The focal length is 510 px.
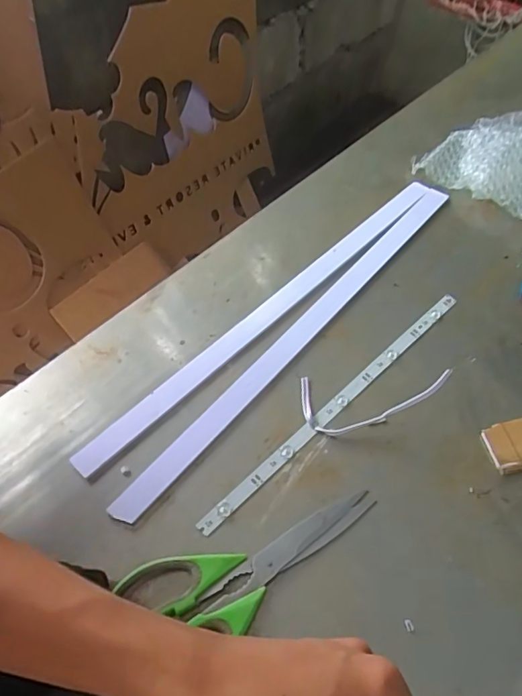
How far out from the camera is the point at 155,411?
50.4 cm

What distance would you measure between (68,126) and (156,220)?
13.48 inches

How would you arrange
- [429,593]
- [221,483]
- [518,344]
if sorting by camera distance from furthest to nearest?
[518,344], [221,483], [429,593]

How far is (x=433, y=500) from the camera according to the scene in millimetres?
442

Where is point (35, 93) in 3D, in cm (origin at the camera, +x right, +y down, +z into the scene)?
(-43.2, -48.9, 98.3)

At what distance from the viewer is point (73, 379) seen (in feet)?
1.736

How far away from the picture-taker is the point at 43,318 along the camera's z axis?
1.205 meters

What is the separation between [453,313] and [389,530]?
0.248 meters

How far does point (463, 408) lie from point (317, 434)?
143 millimetres

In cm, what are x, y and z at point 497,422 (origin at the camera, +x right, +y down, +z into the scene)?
(22.2, 7.0, 47.9)

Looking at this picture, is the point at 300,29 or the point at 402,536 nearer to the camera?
the point at 402,536

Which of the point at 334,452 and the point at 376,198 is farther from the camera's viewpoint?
the point at 376,198

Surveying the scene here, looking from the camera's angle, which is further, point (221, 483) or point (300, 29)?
point (300, 29)

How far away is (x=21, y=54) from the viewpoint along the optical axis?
0.927 m

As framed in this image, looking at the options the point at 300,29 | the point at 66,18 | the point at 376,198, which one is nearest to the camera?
the point at 376,198

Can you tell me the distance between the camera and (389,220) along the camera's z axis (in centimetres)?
63.5

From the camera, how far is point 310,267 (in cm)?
59.8

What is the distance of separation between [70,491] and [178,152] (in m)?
1.066

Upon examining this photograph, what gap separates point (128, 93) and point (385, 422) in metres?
1.043

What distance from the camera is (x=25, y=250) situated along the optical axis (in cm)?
111.3

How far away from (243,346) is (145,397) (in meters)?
0.116

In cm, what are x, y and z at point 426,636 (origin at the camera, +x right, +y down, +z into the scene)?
(12.4, 21.6, 38.2)

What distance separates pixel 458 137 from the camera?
685mm
